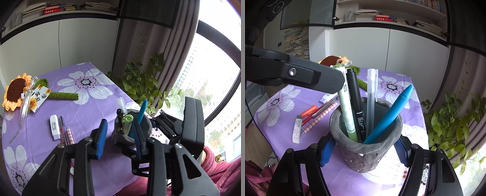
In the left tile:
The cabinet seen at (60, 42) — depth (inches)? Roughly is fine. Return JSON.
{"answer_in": 18}
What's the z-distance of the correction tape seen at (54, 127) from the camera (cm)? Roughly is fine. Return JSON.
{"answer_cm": 19}
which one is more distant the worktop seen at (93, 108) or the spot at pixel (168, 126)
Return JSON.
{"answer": "worktop seen at (93, 108)"}
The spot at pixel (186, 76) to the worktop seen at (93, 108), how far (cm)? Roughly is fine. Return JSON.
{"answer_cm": 76}
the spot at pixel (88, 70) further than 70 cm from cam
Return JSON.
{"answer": false}
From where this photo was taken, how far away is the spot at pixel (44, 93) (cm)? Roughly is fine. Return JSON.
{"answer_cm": 25}
